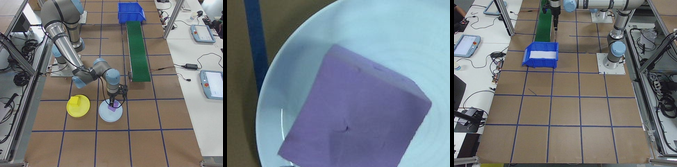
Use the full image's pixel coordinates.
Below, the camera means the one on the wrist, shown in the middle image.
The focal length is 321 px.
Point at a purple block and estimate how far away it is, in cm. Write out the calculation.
Pixel: (353, 132)
Opposite edges: (306, 99), (407, 148)
Size in pixels = sqrt((407 - 306)^2 + (148 - 99)^2) = 112 px
Real size ≈ 7.0 cm
Distance = focal length * real size / size in pixels = 321 * 7.0 / 112 = 20.1 cm
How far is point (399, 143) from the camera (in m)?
0.201
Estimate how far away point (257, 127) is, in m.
0.238
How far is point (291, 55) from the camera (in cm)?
23.5
